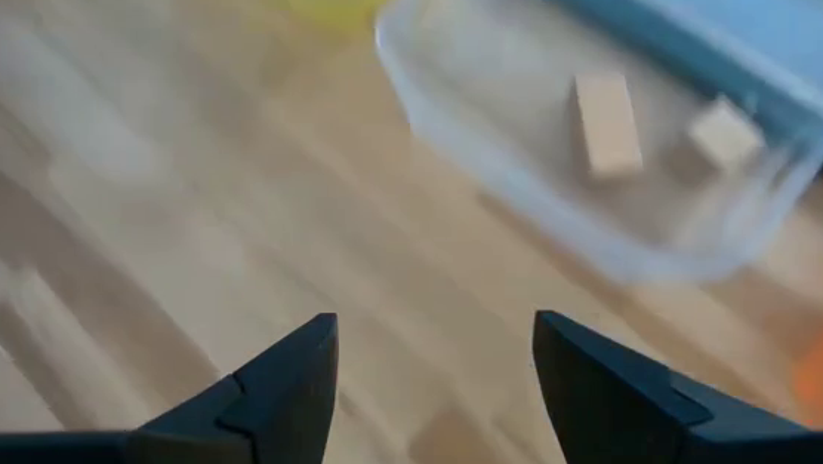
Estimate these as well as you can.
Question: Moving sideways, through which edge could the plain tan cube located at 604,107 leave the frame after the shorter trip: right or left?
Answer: Right.

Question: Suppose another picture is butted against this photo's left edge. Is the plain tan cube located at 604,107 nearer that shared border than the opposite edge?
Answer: No.

